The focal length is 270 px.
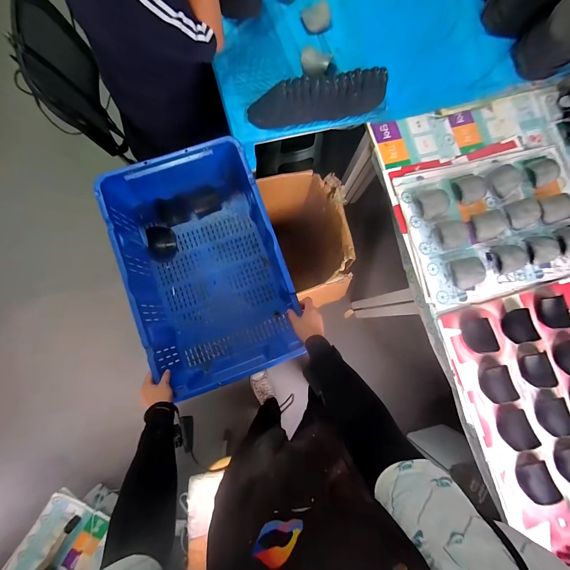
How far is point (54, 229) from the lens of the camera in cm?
166.4

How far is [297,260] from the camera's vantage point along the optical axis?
49.60 inches

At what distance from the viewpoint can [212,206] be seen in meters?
0.920

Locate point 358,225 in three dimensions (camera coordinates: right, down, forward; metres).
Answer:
(0.422, -0.343, 1.543)

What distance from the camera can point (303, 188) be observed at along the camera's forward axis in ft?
3.491

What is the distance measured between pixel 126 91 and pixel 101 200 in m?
0.455

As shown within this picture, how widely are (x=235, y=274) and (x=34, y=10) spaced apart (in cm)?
106.2

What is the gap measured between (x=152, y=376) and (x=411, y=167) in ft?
3.190

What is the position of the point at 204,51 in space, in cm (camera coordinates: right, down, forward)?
(-25.4, -74.0, 84.8)

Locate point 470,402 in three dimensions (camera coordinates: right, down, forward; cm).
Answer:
(51.0, 32.4, 73.8)

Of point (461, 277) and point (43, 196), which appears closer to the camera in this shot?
point (461, 277)

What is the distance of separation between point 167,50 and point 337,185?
0.690 meters

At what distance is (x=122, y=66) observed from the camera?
2.804 feet

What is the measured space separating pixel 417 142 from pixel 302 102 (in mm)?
392

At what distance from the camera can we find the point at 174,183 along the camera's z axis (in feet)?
2.988

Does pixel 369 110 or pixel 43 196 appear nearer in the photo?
pixel 369 110

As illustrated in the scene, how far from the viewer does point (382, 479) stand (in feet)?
1.037

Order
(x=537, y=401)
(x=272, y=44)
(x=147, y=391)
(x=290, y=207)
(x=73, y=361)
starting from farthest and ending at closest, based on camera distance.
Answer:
(x=73, y=361) > (x=290, y=207) > (x=272, y=44) > (x=537, y=401) > (x=147, y=391)

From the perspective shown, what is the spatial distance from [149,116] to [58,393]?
1.789 m

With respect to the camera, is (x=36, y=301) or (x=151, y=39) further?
(x=36, y=301)

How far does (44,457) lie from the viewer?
1636 mm

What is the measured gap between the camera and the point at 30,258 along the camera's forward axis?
1599 mm

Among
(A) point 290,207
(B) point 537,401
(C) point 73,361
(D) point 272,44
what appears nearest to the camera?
(B) point 537,401
